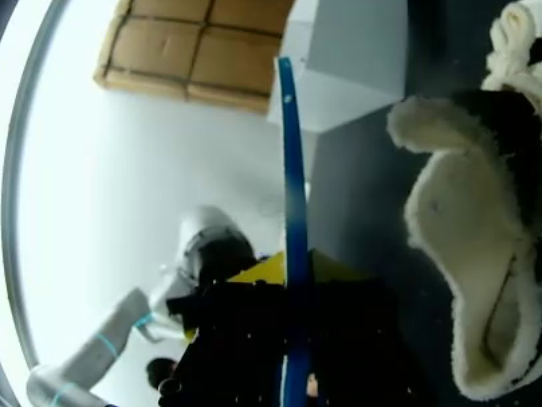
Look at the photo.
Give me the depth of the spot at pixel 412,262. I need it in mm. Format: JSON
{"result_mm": 277}

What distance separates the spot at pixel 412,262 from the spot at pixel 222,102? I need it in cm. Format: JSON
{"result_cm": 130.2}

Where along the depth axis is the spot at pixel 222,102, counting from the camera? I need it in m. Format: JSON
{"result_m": 1.374}

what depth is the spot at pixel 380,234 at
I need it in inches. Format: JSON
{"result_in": 14.0}

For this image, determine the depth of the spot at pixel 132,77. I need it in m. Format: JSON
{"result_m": 1.290}

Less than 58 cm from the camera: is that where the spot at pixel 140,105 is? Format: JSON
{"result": false}

